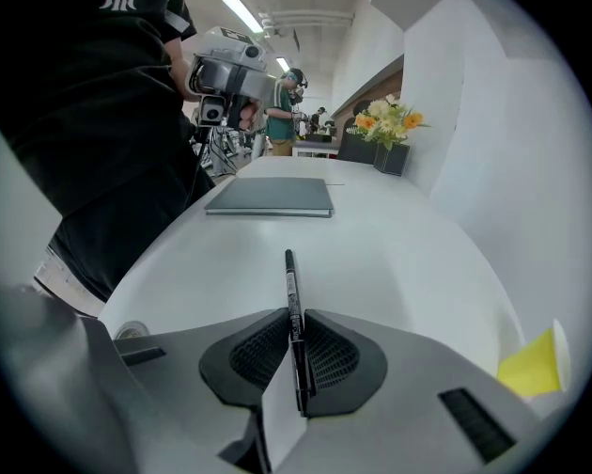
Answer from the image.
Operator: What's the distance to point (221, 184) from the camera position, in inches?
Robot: 12.9 inches
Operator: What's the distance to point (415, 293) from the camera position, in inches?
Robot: 4.6 inches
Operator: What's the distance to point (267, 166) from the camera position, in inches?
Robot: 17.1 inches
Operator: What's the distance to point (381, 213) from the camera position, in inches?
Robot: 9.1 inches
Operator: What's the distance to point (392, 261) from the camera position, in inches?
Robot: 6.0 inches
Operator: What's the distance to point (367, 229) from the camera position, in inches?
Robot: 7.8 inches
